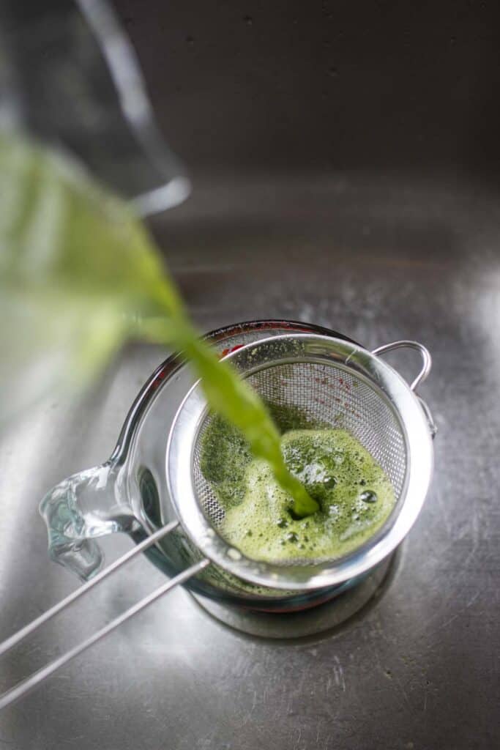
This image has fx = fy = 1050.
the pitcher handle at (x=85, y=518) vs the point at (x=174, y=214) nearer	pitcher handle at (x=85, y=518)
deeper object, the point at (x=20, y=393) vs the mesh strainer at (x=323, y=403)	mesh strainer at (x=323, y=403)
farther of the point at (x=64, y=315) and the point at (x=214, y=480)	point at (x=214, y=480)
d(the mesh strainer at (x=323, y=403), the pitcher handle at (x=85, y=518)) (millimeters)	153
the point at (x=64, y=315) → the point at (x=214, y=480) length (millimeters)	212
